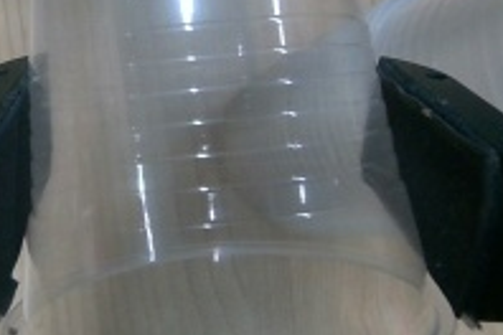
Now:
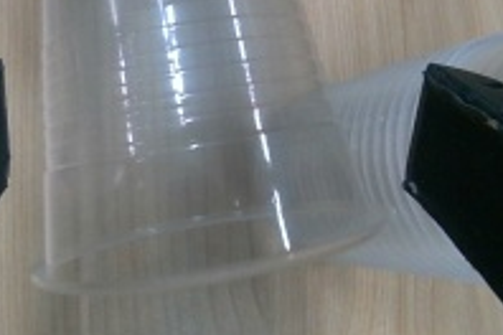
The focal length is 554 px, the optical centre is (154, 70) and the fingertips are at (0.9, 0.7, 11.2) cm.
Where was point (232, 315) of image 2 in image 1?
[214, 300]
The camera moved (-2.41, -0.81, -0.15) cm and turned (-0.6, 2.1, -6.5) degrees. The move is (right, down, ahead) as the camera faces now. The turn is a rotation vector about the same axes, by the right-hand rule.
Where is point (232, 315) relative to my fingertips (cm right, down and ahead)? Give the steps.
Match in image 1: (214, 300)
Lens distortion: small
With the camera's turn undone = (214, 300) rotated by (0.6, -2.1, 6.5) degrees = (167, 297)
Shift in x = 167 − 232 = -65 px
Pixels from centre = 167 − 154 = 13 px
Depth = (focal length × move right − pixels from centre × move ahead) / shift = (554 × (-2.41) − 13 × (-0.15)) / (-65) = (-1335.14 − (-1.95)) / (-65) = -1333.19 / (-65) = 20.5 cm
Right of the camera = (x − centre x) × depth / focal length = (232 − 154) × 20.5 / 554 = 2.9 cm
Down from the camera = (y − centre y) × depth / focal length = (315 − 70) × 20.5 / 554 = 9.1 cm
Offset = (right, down, depth) − fingertips = (2.9, 9.1, 20.5) − (0.9, 0.7, 11.2) = (2.0, 8.4, 9.3) cm
Would closing now pinch that exact spot? no
